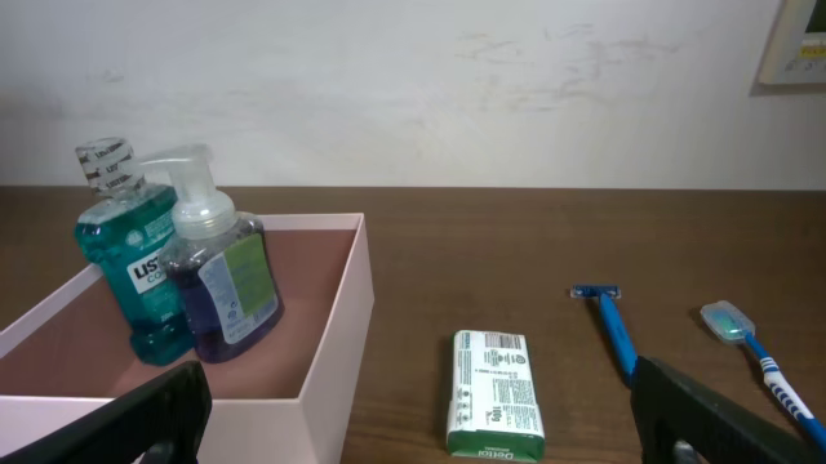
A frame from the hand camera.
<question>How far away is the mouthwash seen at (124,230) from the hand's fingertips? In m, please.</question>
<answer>0.271</answer>
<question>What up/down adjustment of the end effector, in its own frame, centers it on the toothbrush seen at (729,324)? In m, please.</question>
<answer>down 0.133</answer>
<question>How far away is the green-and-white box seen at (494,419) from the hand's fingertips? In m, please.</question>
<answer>0.179</answer>
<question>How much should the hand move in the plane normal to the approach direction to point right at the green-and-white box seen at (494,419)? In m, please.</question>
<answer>right 0.050 and down 0.134</answer>
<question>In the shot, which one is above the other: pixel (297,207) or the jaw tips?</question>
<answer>pixel (297,207)</answer>
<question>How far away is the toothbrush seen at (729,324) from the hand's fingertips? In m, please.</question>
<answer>0.348</answer>
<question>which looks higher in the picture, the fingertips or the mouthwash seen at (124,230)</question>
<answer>the mouthwash seen at (124,230)</answer>
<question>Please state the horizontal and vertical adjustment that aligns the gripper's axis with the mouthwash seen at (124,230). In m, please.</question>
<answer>left 0.194 and down 0.045</answer>
